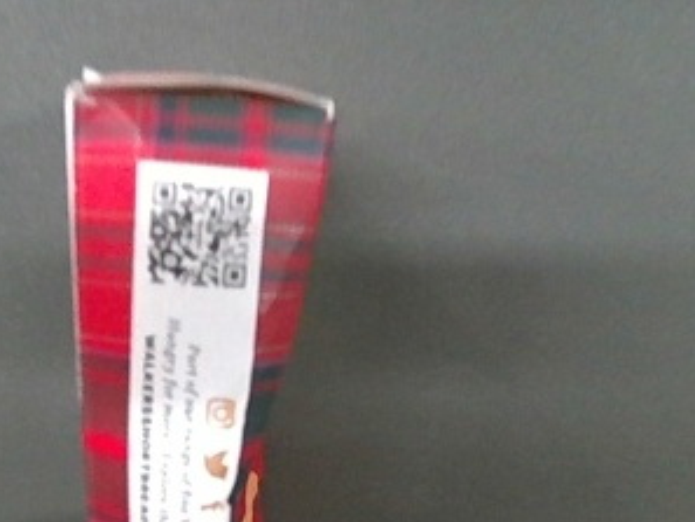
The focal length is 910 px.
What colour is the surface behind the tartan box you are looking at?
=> The surface behind the box is dark grey.
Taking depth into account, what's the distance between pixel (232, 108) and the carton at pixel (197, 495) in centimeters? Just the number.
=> 5.8
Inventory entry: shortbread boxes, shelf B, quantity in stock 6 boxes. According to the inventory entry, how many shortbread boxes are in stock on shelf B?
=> 6 boxes
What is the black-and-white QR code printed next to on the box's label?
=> The QR code is next to some lines of printed text on the label.
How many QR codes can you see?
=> Just one.
